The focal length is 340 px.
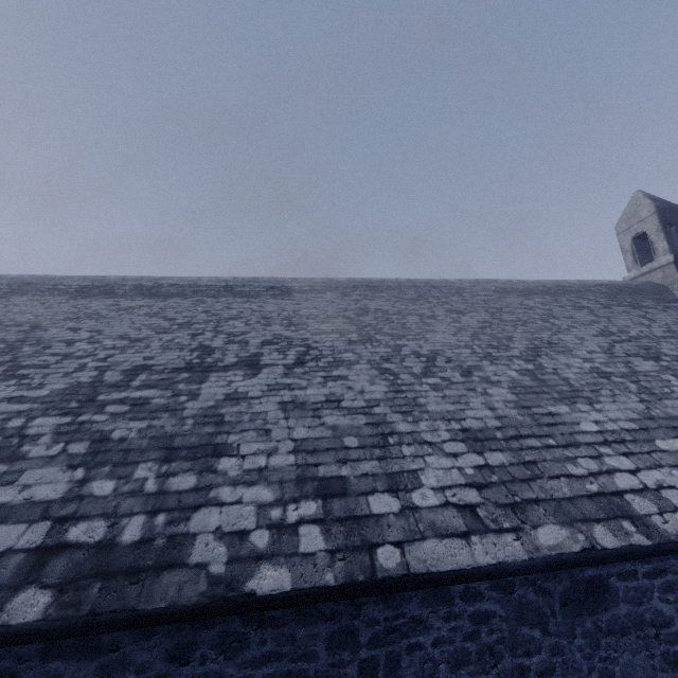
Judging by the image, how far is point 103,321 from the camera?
8.00 m

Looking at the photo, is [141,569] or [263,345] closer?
[141,569]

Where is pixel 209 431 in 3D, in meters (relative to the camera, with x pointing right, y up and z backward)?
(-1.84, -1.31, -4.80)

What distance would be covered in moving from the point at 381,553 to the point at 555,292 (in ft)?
36.6

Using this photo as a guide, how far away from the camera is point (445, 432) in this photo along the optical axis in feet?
16.6

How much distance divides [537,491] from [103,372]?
7.05 meters

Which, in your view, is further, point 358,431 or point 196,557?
point 358,431

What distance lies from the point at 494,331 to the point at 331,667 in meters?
7.25

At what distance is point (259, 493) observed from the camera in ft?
13.1

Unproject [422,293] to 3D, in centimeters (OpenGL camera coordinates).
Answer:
(265, 143, -1080)

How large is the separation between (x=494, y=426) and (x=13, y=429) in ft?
22.7

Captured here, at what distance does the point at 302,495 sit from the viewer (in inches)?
158

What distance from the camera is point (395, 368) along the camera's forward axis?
21.5ft

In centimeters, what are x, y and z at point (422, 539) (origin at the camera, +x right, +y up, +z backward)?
(89, -214, -361)

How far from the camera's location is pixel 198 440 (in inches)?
183

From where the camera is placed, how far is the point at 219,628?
3123 millimetres

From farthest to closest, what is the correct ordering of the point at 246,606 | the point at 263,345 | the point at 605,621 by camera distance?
the point at 263,345 > the point at 605,621 > the point at 246,606

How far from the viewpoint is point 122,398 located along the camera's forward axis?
212 inches

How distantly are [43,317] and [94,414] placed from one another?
4901 mm

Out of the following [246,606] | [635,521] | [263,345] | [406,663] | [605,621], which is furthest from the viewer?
[263,345]

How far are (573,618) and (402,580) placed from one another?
2004 millimetres

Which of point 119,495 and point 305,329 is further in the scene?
point 305,329

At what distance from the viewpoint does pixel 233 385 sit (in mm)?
5832
